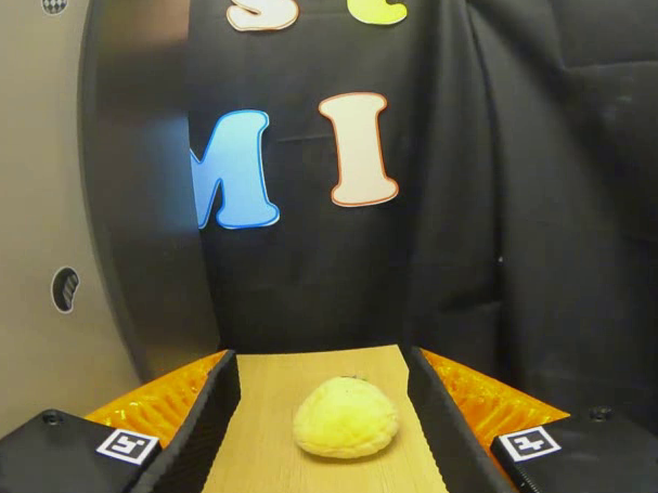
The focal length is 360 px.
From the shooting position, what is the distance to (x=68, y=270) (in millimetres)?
256

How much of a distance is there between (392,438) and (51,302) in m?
0.552

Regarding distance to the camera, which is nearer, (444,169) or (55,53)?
(55,53)

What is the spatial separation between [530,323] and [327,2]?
107.2 centimetres

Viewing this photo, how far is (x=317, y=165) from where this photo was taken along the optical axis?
816 mm

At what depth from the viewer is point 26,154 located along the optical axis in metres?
0.190

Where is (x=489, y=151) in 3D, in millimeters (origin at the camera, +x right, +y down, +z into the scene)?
(392, -254, 748)

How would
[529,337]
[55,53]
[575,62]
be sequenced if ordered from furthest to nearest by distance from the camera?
[529,337] > [575,62] > [55,53]

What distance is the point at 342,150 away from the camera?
0.814 meters

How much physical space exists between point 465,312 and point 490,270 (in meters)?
0.153

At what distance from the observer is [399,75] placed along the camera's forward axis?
78.3 centimetres

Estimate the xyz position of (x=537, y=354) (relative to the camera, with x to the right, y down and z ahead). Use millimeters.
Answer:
(487, 302, 678)

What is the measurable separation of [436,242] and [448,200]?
0.409ft

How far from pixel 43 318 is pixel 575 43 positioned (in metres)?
0.971

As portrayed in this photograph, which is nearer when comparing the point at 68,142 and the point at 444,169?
the point at 68,142

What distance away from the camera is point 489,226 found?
0.793 m

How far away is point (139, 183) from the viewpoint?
384 millimetres

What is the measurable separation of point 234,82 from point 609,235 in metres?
0.928

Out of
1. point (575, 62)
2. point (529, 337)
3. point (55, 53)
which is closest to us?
point (55, 53)

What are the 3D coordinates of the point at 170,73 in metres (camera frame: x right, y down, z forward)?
(-0.259, -0.315, 0.455)

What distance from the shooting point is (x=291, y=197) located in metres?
0.824

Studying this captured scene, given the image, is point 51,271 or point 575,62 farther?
point 575,62

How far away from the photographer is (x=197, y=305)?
1.963 ft
